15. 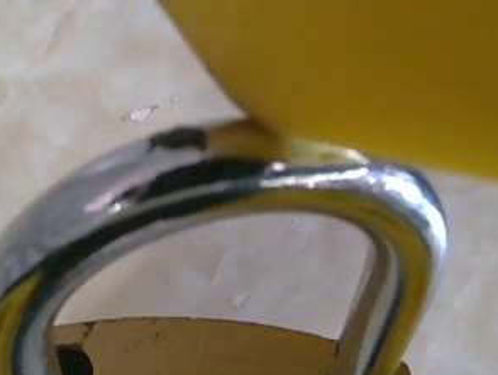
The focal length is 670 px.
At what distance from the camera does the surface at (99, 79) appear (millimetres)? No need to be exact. Looks like 258 millimetres.
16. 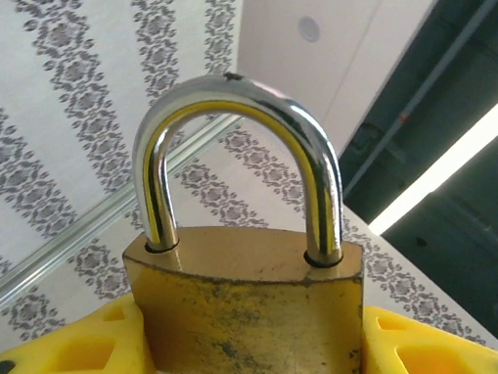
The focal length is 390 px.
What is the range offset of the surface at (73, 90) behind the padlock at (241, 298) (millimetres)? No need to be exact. Roughly 444 millimetres.
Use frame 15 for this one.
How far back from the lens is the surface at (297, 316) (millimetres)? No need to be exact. Depth: 253 millimetres.
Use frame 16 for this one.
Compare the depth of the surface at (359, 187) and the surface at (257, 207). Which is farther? The more distant is the surface at (359, 187).
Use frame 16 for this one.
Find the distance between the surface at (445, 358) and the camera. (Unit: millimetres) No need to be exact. Estimated at 71 millimetres.
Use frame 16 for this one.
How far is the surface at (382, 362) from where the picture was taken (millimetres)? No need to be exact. It's about 67 millimetres away.
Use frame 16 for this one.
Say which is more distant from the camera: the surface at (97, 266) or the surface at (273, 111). The farther one is the surface at (97, 266).
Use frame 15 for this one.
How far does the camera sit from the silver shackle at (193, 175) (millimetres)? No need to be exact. The silver shackle at (193, 175) sits about 48 millimetres away.
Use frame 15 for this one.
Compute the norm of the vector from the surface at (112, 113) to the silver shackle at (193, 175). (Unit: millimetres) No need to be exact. Around 216 millimetres, point to point.
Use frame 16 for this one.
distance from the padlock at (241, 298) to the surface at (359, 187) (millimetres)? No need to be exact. Estimated: 3027 millimetres.
